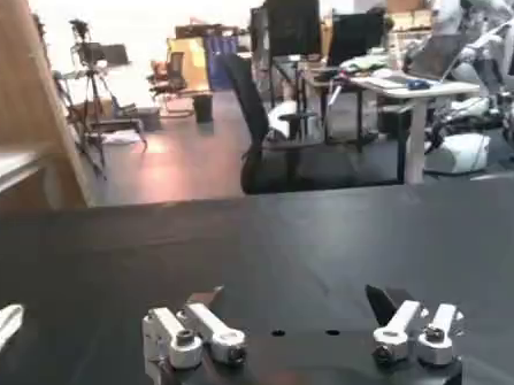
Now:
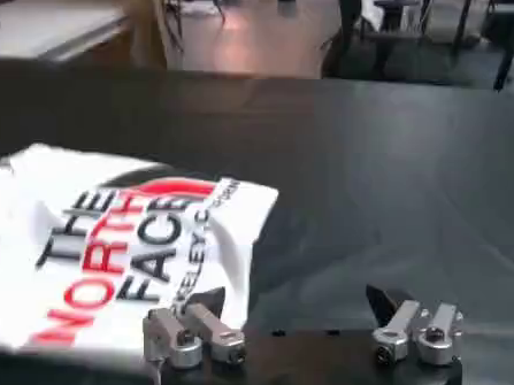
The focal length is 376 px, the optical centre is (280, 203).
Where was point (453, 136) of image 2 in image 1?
[352, 235]
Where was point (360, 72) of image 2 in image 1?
[276, 179]
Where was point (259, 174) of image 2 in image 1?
hidden
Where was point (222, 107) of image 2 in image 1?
[130, 242]
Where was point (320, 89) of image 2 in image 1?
[227, 208]
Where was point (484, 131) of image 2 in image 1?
[379, 226]
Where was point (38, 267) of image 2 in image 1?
out of view
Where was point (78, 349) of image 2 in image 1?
out of view
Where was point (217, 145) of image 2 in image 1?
[124, 284]
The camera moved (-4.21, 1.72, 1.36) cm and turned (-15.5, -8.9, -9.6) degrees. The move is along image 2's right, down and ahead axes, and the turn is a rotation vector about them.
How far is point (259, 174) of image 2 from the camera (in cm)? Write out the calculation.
Match in image 1: hidden, so can't triangulate
Depth ≈ 42.7 cm
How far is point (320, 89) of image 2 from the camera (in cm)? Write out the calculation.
Match in image 1: (227, 208)
Lens distortion: small
Corrected for the turn = (227, 208) rotated by (15.5, 8.9, 9.6) degrees = (294, 101)
Disparity in x = 294 - 320 = -26 px
Pixels from centre = 294 - 280 = 14 px
Depth = (focal length × move right - pixels from centre × move ahead) / disparity = (376 × (-4.21) - 14 × 1.36) / (-26) = (-1582.96 - 19.04) / (-26) = -1602 / (-26) = 61.6 cm
